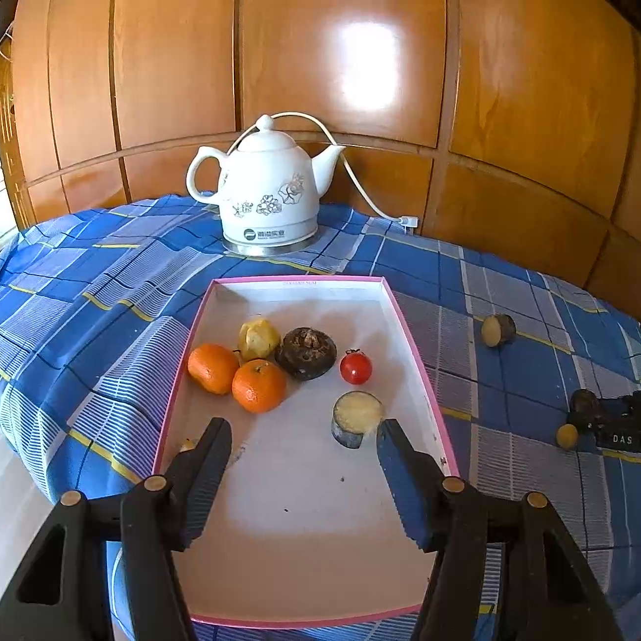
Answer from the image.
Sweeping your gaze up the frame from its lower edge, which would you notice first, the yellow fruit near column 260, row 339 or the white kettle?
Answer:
the yellow fruit
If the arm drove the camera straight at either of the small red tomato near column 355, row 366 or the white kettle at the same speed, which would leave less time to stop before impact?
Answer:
the small red tomato
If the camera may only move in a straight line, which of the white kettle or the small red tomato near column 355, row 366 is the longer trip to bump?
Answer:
the white kettle
